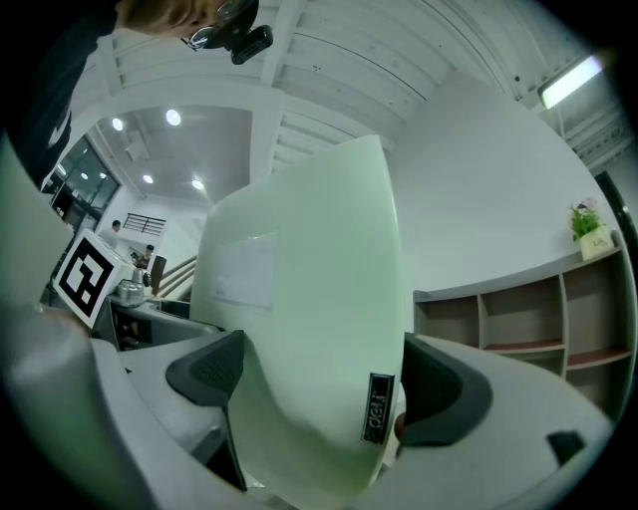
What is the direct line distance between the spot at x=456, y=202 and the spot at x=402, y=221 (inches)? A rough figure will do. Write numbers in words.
seventeen inches

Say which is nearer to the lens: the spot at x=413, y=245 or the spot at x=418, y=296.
the spot at x=418, y=296

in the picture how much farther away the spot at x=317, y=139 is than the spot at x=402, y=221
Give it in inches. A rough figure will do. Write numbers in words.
eighteen inches

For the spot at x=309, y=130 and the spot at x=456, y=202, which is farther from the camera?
the spot at x=309, y=130

